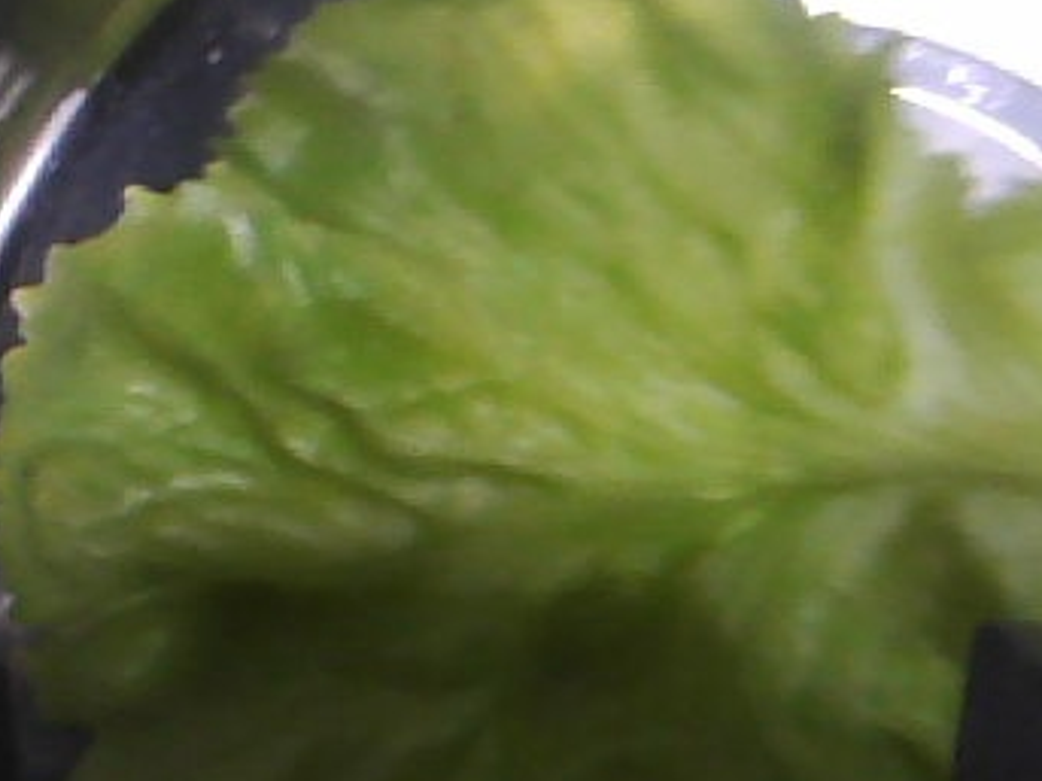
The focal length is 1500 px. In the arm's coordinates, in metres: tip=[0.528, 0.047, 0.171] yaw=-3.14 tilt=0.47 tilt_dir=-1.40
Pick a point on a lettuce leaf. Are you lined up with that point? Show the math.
Lettuce leaf: at (545, 581)
Going straight down, the gripper lands at: (485, 731)
Offset right in the picture ≈ 0.005 m
Offset up in the picture ≈ 0.013 m
Picture right, in the arm's axes = (cos(yaw), sin(yaw)) = (cos(-3.14), sin(-3.14)) = (-1.000, -0.002)
Picture up, in the arm's axes = (-sin(yaw), cos(yaw)) = (0.002, -1.000)
Move = offset right × picture right + offset up × picture up = 0.005 × (-1.000, -0.002) + 0.013 × (0.002, -1.000) = (-0.005, -0.013) m
Goal = tip + move = (0.528, 0.047) + (-0.005, -0.013) = (0.523, 0.034) m
Length of the move = √((-0.005)² + (-0.013)²) = 0.014 m
Lined up (within 0.02 m)? 0.014 < 0.02, so yes
